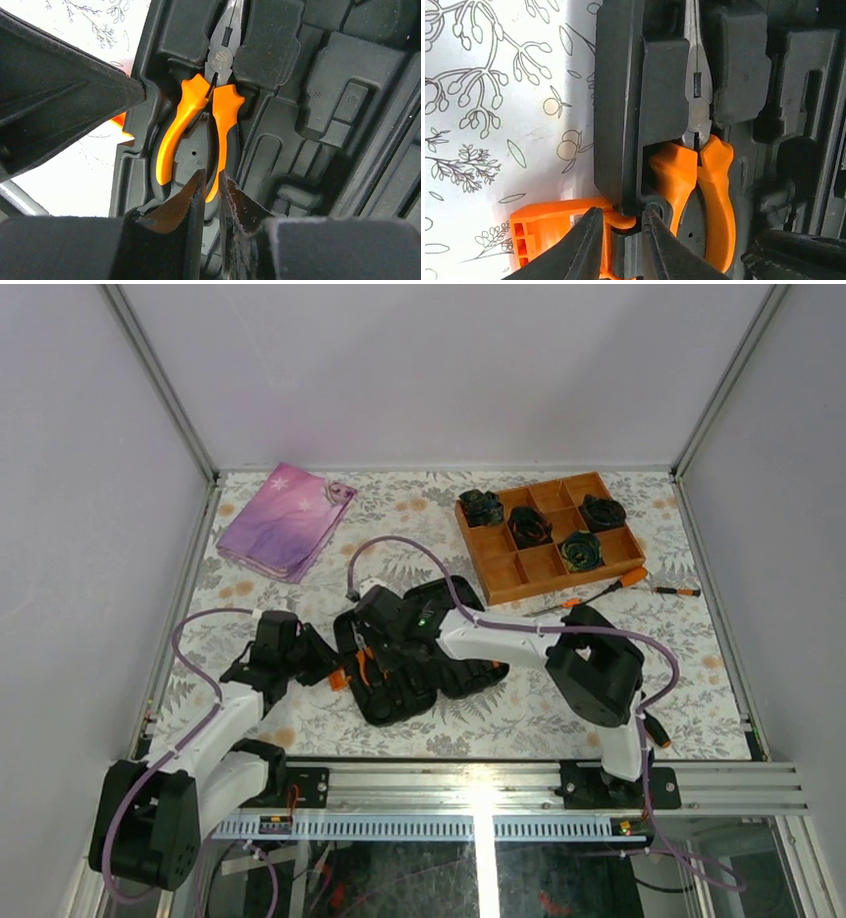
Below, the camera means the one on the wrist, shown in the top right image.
Q: How much approach distance remains between the fingertips and the pliers at (x=701, y=181)?
1) 29 millimetres
2) 51 millimetres
3) 17 millimetres
4) 90 millimetres
A: 1) 29 millimetres
Q: What is the fingertip distance to the case at (x=784, y=73)?
1) 200 millimetres
2) 58 millimetres
3) 370 millimetres
4) 108 millimetres
A: 4) 108 millimetres
Q: Give the distance from the end effector fingertips to the orange latch at (x=544, y=235).
1) 108 millimetres
2) 59 millimetres
3) 18 millimetres
4) 32 millimetres
A: 4) 32 millimetres
Q: Within 17 millimetres, is the end effector aimed at the pliers at (x=701, y=181)?
1) No
2) Yes
A: 1) No
